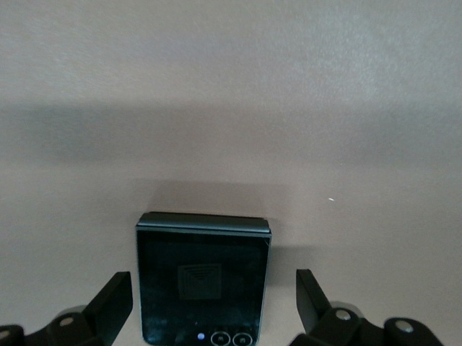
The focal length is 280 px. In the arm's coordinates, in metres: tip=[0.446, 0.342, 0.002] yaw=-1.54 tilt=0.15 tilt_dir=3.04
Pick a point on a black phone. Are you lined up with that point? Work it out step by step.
Black phone: at (203, 277)
Spot straight below the gripper: (214, 275)
Gap right in the image ≈ -0.005 m
Gap up in the image ≈ 0.008 m
Image right, in the arm's axes = (cos(yaw), sin(yaw)) = (cos(-1.54), sin(-1.54)) = (0.031, -1.000)
Image up, in the arm's axes = (-sin(yaw), cos(yaw)) = (1.000, 0.031)
Move = gap right · image right + gap up · image up = -0.005 · (0.031, -1.000) + 0.008 · (1.000, 0.031) = (0.008, 0.005) m
Target = tip + move = (0.446, 0.342) + (0.008, 0.005) = (0.454, 0.347) m
Distance to move = √(0.008² + 0.005²) = 0.009 m
Lined up (within 0.02 m)? 0.009 < 0.02, so yes
